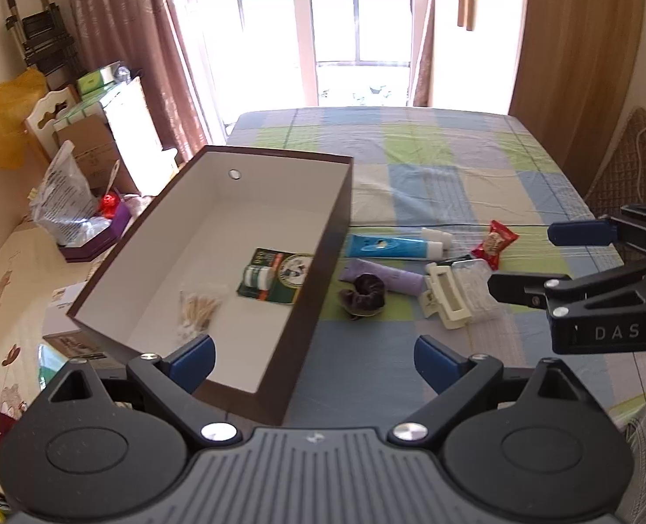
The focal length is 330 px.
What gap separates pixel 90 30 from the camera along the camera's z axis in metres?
1.122

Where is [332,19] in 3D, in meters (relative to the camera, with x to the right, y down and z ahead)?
(0.071, -1.550, 1.663)

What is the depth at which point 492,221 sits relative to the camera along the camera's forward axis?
1.514 feet

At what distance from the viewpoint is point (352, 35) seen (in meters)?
1.758

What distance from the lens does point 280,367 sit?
0.275 m

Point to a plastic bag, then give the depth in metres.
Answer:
(65, 191), 0.850 metres

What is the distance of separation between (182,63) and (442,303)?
64.04 inches

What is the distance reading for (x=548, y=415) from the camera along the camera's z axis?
0.183 feet

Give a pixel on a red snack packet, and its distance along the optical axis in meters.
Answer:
(495, 243), 0.440 meters

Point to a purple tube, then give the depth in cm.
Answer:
[403,280], 41.4 cm

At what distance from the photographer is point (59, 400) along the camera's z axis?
0.200 ft

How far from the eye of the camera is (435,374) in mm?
112

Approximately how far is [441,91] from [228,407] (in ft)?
5.089

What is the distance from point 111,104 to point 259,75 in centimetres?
109.9

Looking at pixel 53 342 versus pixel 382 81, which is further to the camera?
pixel 382 81

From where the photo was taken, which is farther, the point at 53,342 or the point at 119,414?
the point at 53,342

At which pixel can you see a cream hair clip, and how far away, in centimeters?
(447, 302), 38.4 centimeters

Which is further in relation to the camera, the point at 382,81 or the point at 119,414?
the point at 382,81

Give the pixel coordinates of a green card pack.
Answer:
(276,276)

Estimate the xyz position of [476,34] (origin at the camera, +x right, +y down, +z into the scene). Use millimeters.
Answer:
(543, -792, 844)

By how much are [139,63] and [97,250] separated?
1.131 metres

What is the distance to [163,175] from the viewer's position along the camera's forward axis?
1.337 meters

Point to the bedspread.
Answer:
(431,164)
